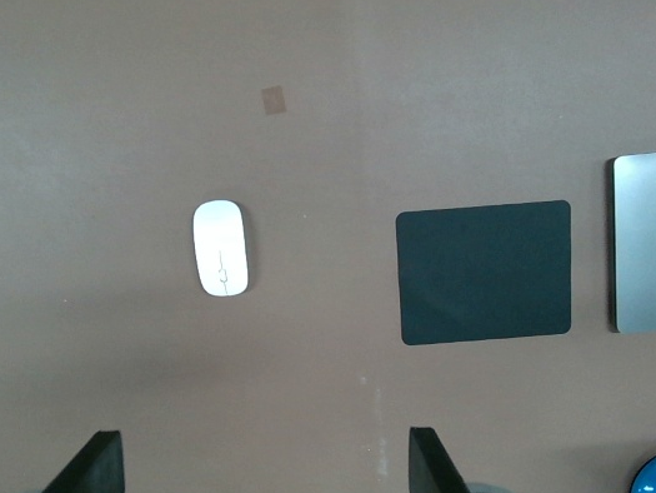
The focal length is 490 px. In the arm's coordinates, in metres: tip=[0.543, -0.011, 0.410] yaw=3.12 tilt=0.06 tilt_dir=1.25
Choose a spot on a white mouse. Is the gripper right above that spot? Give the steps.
White mouse: pixel (218, 230)
Spot straight below the gripper: (296, 255)
Gap right in the image ≈ -0.090 m
Gap up in the image ≈ 0.033 m
Image right, in the arm's axes = (cos(yaw), sin(yaw)) = (cos(3.12), sin(3.12)) = (-1.000, 0.022)
Image up, in the arm's axes = (-sin(yaw), cos(yaw)) = (-0.022, -1.000)
Move = gap right · image right + gap up · image up = -0.090 · (-1.000, 0.022) + 0.033 · (-0.022, -1.000) = (0.089, -0.035) m
Target = tip + move = (0.543, -0.011) + (0.089, -0.035) = (0.632, -0.046) m
Length of the move = √(0.089² + (-0.035)²) = 0.096 m
Lined up (within 0.02 m)? 0.096 ≥ 0.02, so no
